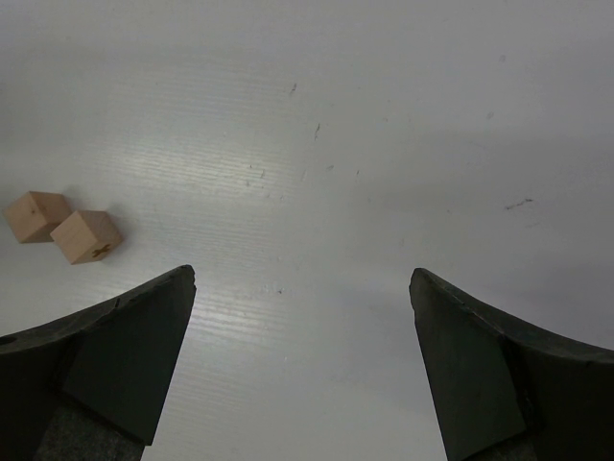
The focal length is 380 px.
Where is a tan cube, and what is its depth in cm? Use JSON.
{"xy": [86, 237], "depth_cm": 27.3}
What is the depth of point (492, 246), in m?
0.259
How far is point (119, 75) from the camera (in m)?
0.299
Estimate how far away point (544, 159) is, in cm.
25.4
